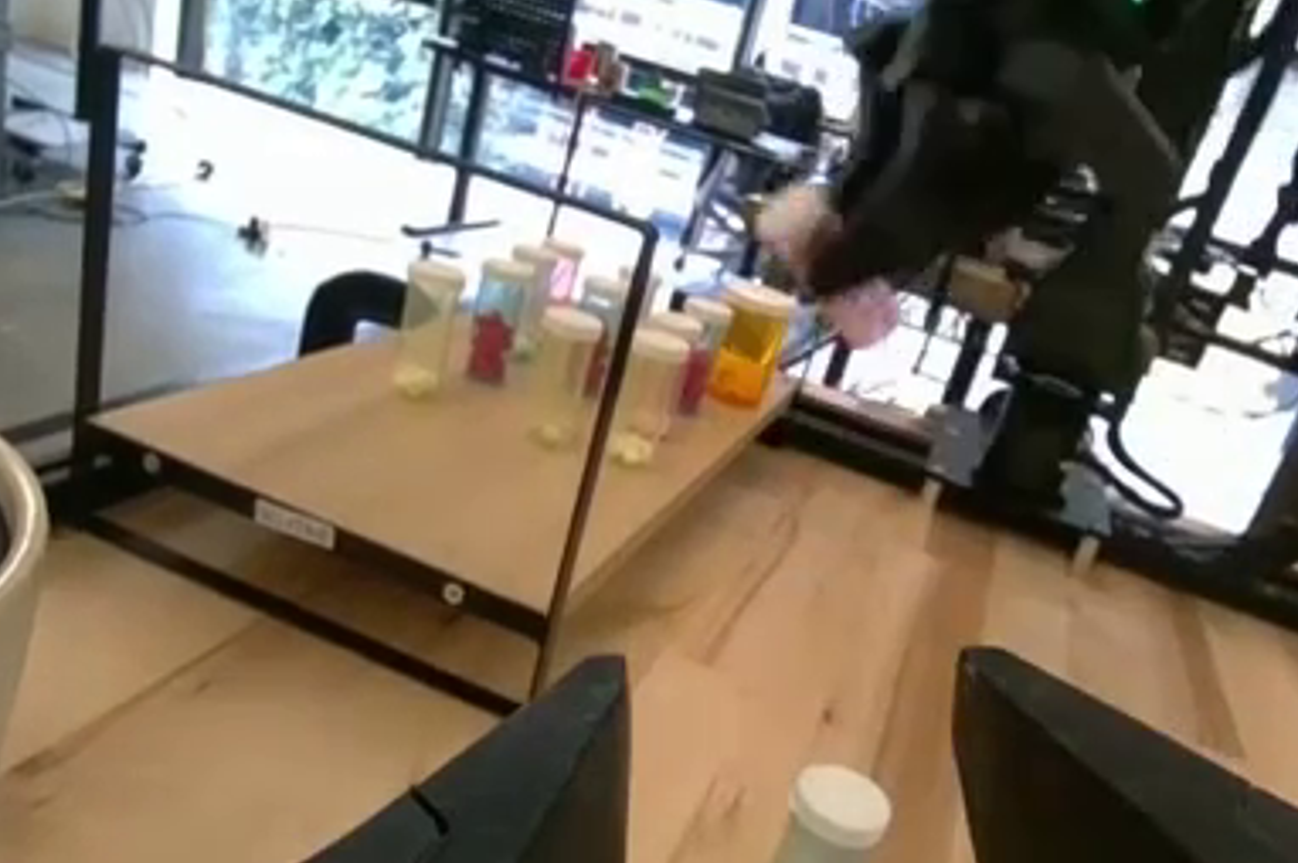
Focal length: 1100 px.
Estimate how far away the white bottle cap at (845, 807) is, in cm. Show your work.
Actual size: about 2.7 cm
Edges: (795, 783), (886, 828)
Size in the image = sqrt((886 - 795)^2 + (828 - 783)^2) = 102 px
Distance from the camera = focal length * actual size / size in the image = 1100 * 2.7 / 102 = 29.1 cm
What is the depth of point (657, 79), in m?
3.446
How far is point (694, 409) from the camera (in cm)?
62.8
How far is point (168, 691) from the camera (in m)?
0.361
